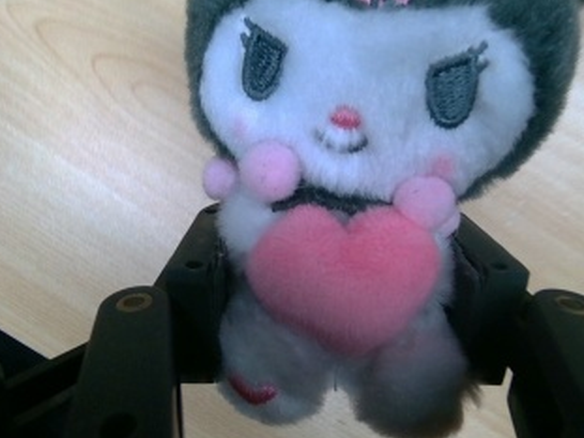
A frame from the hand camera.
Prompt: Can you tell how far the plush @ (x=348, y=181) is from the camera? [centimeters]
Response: 7.3 centimeters

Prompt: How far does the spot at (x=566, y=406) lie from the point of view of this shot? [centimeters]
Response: 5.2 centimeters

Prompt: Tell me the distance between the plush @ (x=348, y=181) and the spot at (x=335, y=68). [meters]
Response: 0.019 meters

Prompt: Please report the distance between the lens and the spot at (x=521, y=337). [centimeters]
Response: 7.0 centimeters

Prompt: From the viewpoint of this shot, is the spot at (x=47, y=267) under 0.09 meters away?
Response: no

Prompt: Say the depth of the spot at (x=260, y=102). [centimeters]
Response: 7.2 centimeters

